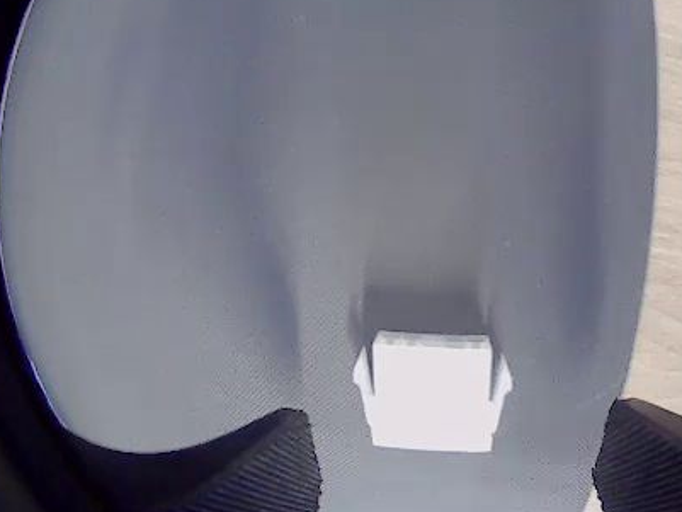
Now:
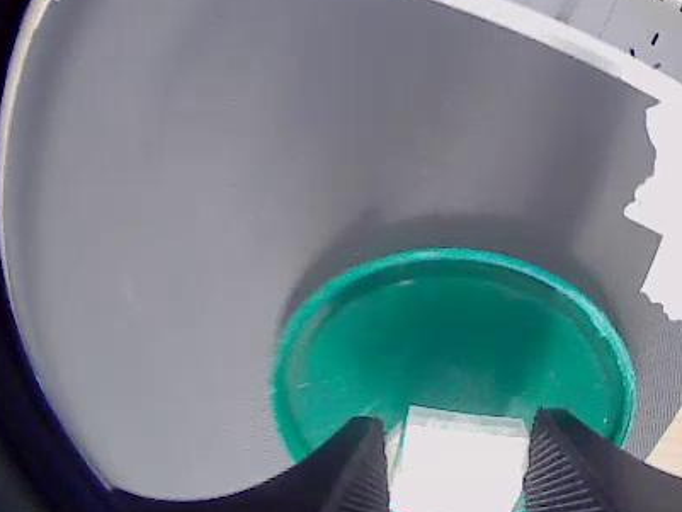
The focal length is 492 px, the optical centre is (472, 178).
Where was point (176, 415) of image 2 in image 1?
[156, 4]
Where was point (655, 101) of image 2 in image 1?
out of view
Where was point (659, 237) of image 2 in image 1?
out of view
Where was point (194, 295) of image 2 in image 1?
out of view
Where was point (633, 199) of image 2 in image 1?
out of view
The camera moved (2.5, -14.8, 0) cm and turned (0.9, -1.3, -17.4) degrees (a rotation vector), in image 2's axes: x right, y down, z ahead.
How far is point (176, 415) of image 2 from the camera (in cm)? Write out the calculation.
In image 1: (156, 4)
Lens distortion: too large to triangulate
Estimated depth ≈ 9.5 cm
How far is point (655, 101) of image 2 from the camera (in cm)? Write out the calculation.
In image 1: out of view, so can't triangulate
Estimated depth ≈ 10.4 cm
